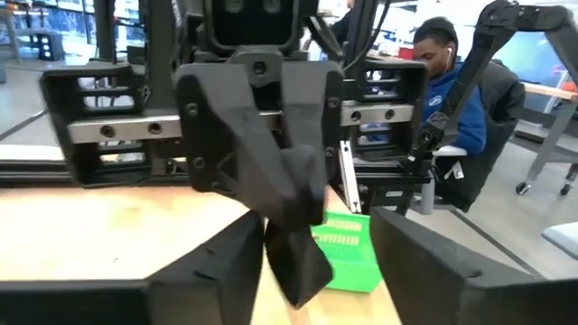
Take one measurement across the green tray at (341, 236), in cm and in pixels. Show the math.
True span ≈ 11.6 cm
Opposite edges: (338, 212), (354, 290)
Span in the image = √((354 − 338)² + (290 − 212)²) = 80 px
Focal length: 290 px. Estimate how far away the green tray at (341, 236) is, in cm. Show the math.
Depth = focal length × true span / span in the image = 290 × 11.6 / 80 = 42.0 cm
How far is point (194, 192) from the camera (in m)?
0.546
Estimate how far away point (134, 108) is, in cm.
14.3
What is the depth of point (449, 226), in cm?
216.1
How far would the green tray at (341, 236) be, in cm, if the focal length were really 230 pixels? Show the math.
Depth = focal length × true span / span in the image = 230 × 11.6 / 80 = 33.4 cm
